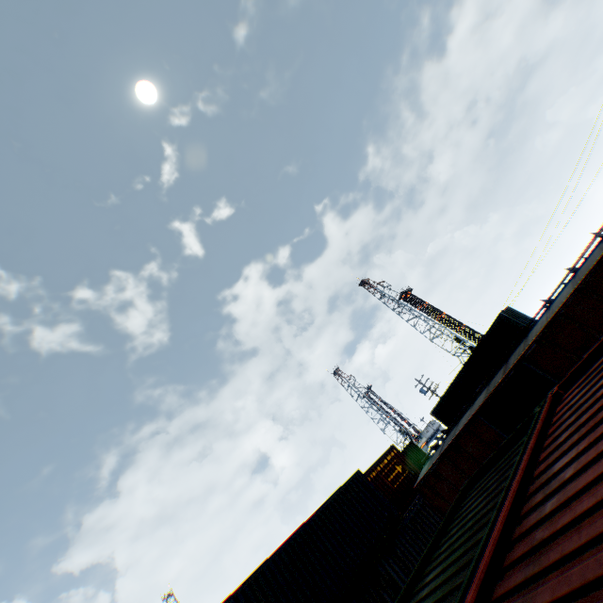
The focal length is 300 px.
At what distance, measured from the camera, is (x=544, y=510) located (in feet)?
7.96

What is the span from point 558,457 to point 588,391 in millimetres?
1101

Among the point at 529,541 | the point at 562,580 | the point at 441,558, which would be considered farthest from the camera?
the point at 441,558

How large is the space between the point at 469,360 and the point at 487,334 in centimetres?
282

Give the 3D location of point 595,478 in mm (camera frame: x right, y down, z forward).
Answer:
(2037, 1222, 2086)

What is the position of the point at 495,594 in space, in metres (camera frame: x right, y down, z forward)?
(1.40, 2.13, 2.18)

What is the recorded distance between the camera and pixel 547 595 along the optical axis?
1.67 meters

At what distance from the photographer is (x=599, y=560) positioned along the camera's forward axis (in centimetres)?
151

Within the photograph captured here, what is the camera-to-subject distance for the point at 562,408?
161 inches

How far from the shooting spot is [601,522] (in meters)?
1.69

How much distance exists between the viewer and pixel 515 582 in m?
2.05

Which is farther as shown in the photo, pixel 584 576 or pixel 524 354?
pixel 524 354

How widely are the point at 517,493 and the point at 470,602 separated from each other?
4.24 feet

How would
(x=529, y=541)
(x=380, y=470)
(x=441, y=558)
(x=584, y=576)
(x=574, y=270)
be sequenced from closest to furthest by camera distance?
(x=584, y=576) → (x=529, y=541) → (x=441, y=558) → (x=574, y=270) → (x=380, y=470)

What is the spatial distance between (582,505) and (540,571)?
504 mm

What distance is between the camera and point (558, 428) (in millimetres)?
3664

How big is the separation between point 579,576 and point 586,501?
2.00 ft

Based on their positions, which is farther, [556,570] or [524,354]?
[524,354]

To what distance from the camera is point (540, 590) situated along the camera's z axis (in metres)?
1.76

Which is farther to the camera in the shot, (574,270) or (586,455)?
(574,270)

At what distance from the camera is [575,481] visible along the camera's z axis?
7.52ft

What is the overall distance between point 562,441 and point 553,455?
0.72ft

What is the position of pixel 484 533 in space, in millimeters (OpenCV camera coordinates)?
(1734, 2198, 2854)
